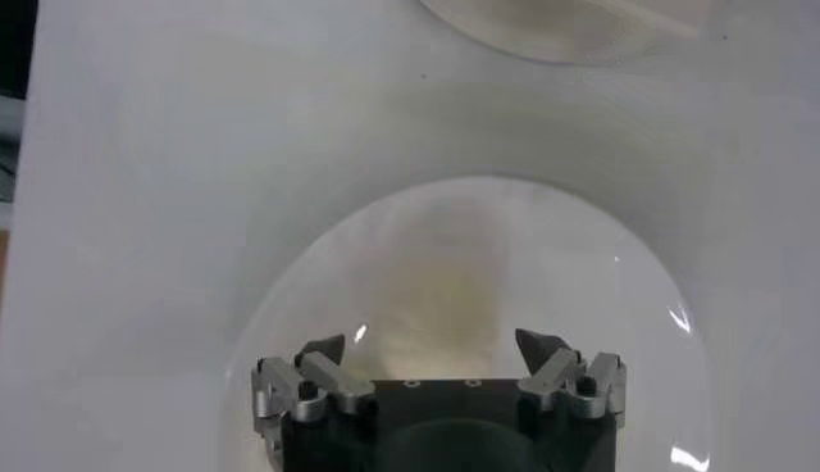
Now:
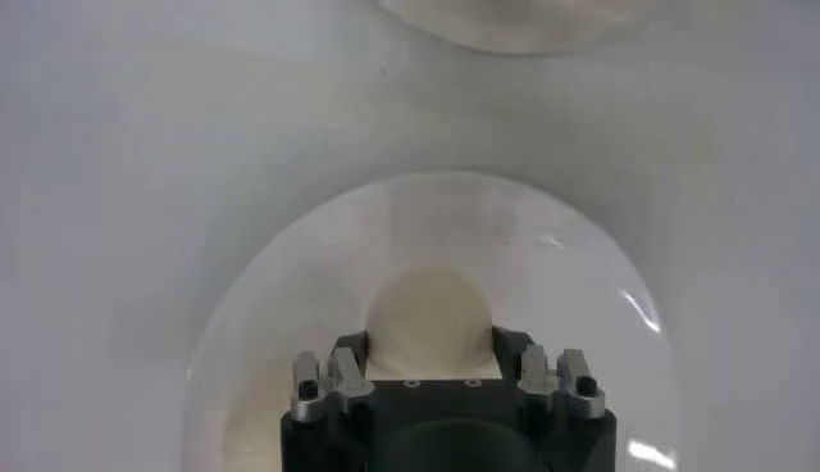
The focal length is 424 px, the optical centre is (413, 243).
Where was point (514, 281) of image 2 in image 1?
[546, 284]
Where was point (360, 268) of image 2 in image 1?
[395, 272]
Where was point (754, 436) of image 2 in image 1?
[786, 440]
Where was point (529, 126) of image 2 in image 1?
[559, 130]
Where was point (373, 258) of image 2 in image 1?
[408, 262]
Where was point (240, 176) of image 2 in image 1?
[275, 181]
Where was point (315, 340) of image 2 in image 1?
[351, 344]
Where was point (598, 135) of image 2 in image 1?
[627, 139]
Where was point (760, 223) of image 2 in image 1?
[788, 226]
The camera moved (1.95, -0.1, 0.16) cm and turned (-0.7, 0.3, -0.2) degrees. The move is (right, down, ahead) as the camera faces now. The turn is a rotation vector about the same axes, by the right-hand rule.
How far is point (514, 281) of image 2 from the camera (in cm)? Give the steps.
In image 1: (546, 284)
Lens distortion: small
Corrected for the turn = (546, 284) rotated by (0.7, -0.3, 0.2) degrees = (543, 279)
Disparity in x = 543 - 514 = 29 px
Pixels from centre = 543 - 413 = 130 px
Depth = (focal length * move right - pixels from centre * move ahead) / disparity = (424 * 1.95 - 130 * 0.16) / 29 = (826.8 - 20.8) / 29 = 806 / 29 = 27.8 cm
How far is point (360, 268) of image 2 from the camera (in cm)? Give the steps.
In image 1: (395, 272)
Lens distortion: small
Corrected for the turn = (395, 272) rotated by (0.7, -0.3, 0.2) degrees = (393, 267)
Disparity in x = 393 - 360 = 33 px
Pixels from centre = 393 - 413 = -20 px
Depth = (focal length * move right - pixels from centre * move ahead) / disparity = (424 * 1.95 - (-20) * 0.16) / 33 = (826.8 - (-3.2)) / 33 = 830 / 33 = 25.2 cm
